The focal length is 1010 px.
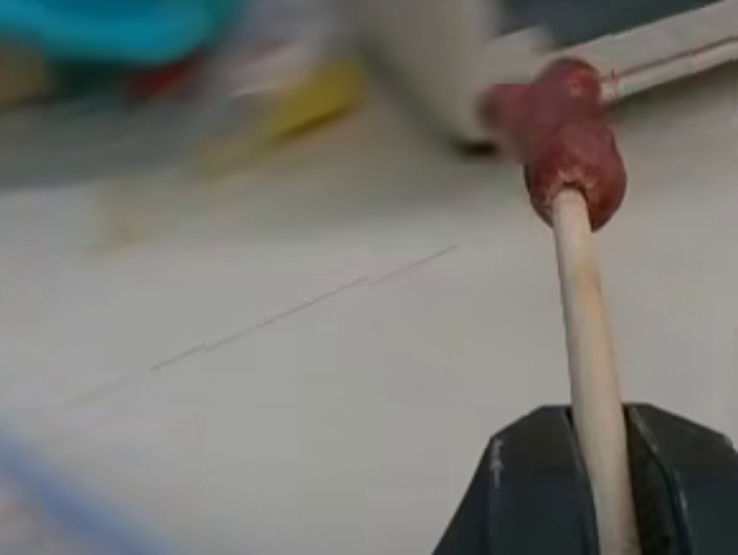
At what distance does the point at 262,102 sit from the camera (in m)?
0.50

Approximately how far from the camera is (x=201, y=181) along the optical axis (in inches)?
18.44

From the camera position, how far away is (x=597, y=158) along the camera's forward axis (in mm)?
132

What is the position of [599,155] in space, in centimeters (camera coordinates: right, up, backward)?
(3.1, 1.6, -13.2)

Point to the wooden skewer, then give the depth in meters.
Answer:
(594, 419), 0.089 meters

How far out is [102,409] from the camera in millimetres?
349

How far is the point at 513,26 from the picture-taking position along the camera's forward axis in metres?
0.39

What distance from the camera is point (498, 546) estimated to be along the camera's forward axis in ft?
0.22

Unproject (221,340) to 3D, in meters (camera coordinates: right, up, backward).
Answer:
(-0.052, -0.024, -0.373)

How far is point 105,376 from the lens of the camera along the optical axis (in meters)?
0.37

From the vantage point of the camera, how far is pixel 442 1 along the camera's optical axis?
396 mm
